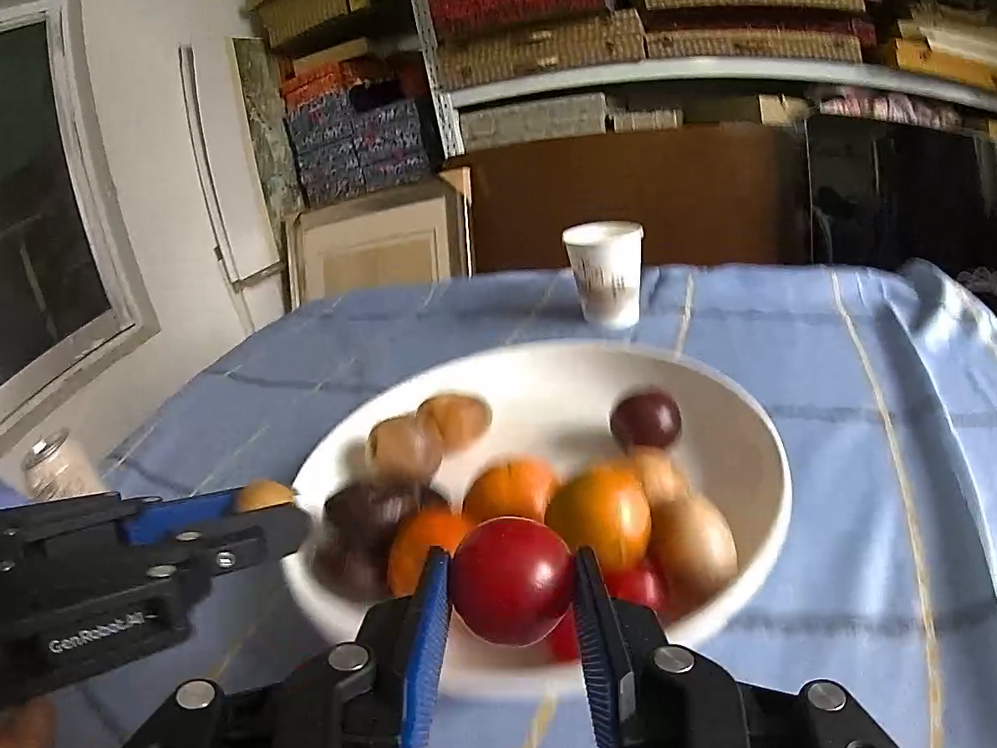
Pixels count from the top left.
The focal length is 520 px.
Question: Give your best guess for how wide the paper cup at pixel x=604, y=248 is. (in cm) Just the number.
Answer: 6.0

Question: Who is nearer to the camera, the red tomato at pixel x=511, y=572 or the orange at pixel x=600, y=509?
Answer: red tomato

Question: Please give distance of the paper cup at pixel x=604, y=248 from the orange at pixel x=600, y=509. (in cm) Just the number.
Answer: 31.2

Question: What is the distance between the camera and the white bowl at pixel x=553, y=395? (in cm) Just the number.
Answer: 34.6

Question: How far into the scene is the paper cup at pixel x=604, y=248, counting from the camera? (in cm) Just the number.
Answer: 41.7

